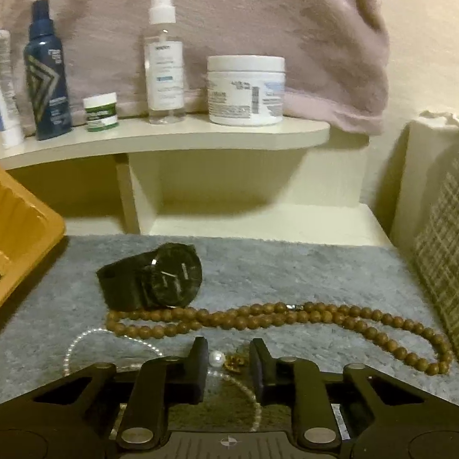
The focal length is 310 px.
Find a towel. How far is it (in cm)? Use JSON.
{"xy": [271, 24], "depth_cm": 21.1}
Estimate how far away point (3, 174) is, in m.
0.215
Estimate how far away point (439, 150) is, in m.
0.245
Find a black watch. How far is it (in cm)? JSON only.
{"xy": [162, 281], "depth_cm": 19.0}
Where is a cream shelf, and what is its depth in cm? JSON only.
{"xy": [162, 137], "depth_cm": 21.2}
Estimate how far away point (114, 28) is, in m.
0.215
